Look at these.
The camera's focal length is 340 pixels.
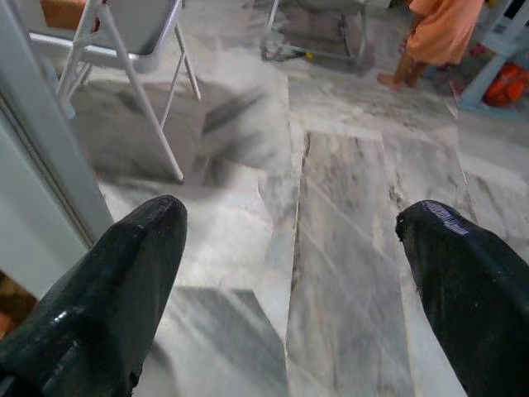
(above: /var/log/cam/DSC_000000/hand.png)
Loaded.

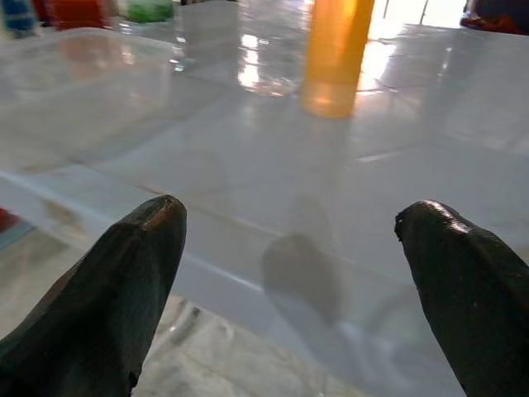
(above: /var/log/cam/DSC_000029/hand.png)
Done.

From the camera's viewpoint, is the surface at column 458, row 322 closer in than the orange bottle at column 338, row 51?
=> yes
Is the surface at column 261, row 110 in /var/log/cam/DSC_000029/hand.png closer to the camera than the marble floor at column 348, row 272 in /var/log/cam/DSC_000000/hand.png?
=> yes
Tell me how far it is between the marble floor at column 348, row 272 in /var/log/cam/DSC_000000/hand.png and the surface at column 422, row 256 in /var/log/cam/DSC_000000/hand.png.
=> about 36.5 in
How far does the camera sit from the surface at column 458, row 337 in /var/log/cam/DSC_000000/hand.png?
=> about 2.9 in
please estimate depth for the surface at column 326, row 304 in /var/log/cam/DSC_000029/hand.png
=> about 5.9 in
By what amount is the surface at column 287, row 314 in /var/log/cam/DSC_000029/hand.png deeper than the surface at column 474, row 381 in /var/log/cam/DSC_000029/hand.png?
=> about 3.2 in
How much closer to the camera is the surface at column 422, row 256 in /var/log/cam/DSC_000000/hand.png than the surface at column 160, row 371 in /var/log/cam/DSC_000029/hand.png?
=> 30.3 in
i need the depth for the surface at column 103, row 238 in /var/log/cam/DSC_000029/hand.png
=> about 2.8 in
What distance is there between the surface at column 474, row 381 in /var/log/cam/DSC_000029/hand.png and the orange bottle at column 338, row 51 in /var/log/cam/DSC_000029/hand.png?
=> about 10.1 in
